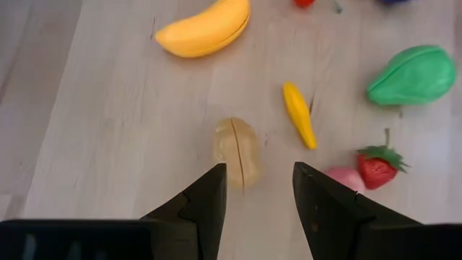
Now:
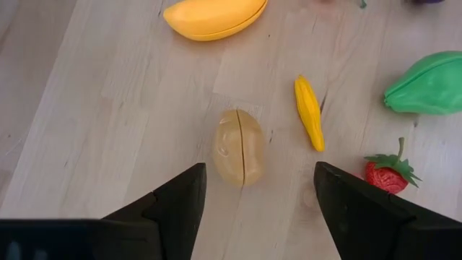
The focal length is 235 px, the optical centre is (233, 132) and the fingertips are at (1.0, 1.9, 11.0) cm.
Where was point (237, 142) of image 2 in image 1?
[234, 147]
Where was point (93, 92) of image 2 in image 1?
[96, 115]
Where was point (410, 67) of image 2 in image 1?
[387, 63]
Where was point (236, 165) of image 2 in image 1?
[234, 170]
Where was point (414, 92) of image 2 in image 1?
[394, 85]
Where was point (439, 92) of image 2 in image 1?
[415, 83]
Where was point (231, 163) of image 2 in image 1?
[230, 168]
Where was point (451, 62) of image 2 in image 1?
[421, 55]
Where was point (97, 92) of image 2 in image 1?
[100, 114]
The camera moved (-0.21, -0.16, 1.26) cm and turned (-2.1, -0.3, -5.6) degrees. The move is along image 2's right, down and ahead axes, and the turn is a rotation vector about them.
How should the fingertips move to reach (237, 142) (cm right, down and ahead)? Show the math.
Same point in image 1: (234, 147)
Lens distortion: small
Without the rotation = (234, 147) rotated by (2.1, 0.3, 5.6) degrees = (234, 138)
Shift in y = 138 − 142 = -4 px, too small to triangulate
Estimated depth ≈ 15.7 cm
Right of the camera = (x − centre x) × depth / focal length = (237 − 233) × 15.7 / 235 = 0.3 cm
Down from the camera = (y − centre y) × depth / focal length = (142 − 132) × 15.7 / 235 = 0.7 cm
Offset = (right, down, depth) − fingertips = (0.3, 0.7, 15.7) − (1.0, 1.9, 11.0) = (-0.7, -1.2, 4.7) cm
Between the fingers? no
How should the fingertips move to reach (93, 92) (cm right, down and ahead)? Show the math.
Same point in image 1: (96, 115)
Lens distortion: small
Without the rotation = (96, 115) rotated by (2.1, 0.3, 5.6) degrees = (100, 93)
Shift in x = 100 − 93 = 7 px, too small to triangulate
Estimated depth ≈ 19.3 cm
Right of the camera = (x − centre x) × depth / focal length = (93 − 233) × 19.3 / 235 = -11.5 cm
Down from the camera = (y − centre y) × depth / focal length = (92 − 132) × 19.3 / 235 = -3.3 cm
Offset = (right, down, depth) − fingertips = (-11.5, -3.3, 19.3) − (1.0, 1.9, 11.0) = (-12.5, -5.2, 8.3) cm
Between the fingers? no
